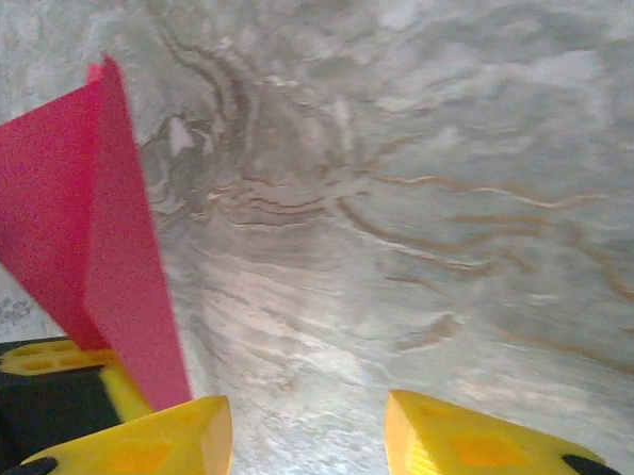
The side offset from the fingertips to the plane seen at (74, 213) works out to 0.085 meters left.
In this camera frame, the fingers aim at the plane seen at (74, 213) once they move up.
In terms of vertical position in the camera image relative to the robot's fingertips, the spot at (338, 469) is further down.
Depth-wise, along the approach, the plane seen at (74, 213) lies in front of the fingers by 0.075 meters.
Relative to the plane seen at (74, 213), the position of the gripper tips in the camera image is lower.
